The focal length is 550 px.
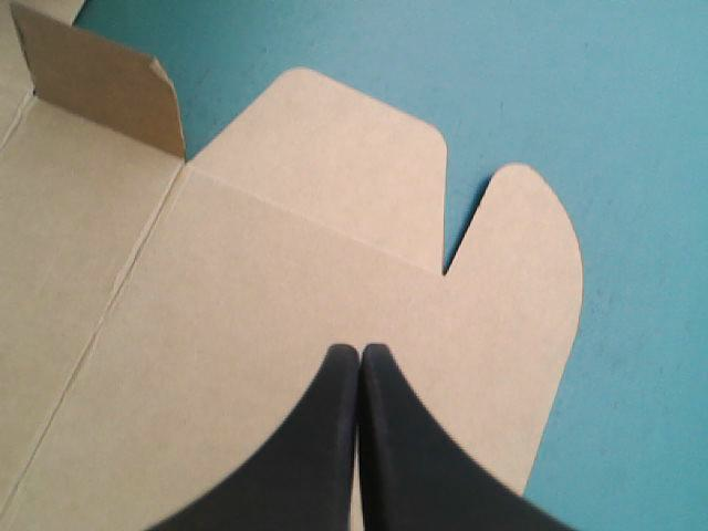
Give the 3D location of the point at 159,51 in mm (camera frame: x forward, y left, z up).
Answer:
(363, 127, 124)

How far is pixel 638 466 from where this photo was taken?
0.376 m

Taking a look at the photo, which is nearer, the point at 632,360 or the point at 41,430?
the point at 41,430

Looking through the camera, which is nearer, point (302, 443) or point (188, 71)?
point (302, 443)

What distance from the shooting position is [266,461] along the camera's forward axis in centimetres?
7.5

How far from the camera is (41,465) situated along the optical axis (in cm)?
31.0

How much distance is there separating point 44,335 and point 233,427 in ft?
0.402

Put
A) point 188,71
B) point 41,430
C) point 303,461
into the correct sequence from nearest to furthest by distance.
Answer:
point 303,461
point 41,430
point 188,71

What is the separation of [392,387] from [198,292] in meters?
0.265

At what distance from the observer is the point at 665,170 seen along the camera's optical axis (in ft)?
1.379

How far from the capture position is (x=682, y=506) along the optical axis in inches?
14.85

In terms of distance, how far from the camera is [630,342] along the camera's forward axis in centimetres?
39.0

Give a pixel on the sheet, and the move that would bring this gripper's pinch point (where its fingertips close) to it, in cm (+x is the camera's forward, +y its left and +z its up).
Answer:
(278, 276), offset (23.0, 4.9, 0.9)

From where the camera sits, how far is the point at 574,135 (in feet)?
1.345

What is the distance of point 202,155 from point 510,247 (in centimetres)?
21.9

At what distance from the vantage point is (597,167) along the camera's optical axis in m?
0.409

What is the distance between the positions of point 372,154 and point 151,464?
238 millimetres

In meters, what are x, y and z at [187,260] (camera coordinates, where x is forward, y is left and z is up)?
(0.344, 0.104, -0.013)
